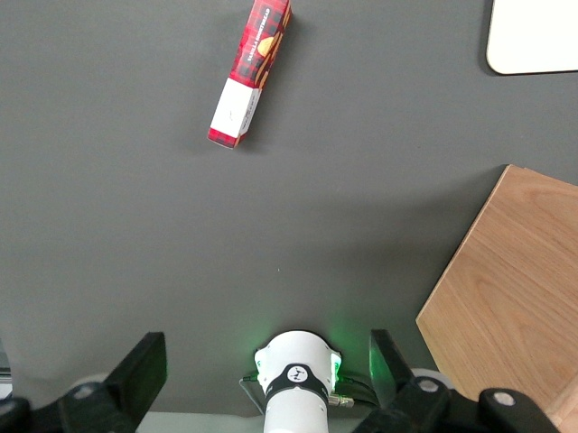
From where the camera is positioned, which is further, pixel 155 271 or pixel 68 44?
pixel 155 271

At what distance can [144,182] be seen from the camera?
0.642 m

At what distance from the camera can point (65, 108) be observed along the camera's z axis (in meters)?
0.600

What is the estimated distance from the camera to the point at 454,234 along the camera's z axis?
2.143 feet

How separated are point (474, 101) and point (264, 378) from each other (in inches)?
24.70

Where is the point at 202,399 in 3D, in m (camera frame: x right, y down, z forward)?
(-0.211, 0.424, 0.828)

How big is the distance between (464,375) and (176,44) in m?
0.684

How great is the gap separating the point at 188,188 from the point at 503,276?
538 mm

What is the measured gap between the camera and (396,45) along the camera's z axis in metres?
0.546

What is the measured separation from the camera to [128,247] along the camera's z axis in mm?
691

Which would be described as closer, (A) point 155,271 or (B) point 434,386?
(B) point 434,386

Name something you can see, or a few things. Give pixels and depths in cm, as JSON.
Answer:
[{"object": "box", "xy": [251, 74], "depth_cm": 47.6}]

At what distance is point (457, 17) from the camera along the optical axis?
529mm

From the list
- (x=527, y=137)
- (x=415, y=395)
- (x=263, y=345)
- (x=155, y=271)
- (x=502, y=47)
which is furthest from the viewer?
(x=263, y=345)

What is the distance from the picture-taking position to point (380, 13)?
531mm

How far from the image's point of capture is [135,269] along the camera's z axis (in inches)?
27.87

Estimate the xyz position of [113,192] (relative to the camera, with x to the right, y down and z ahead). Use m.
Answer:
(-0.333, -0.054, 0.651)

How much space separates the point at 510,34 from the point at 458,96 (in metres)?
0.108
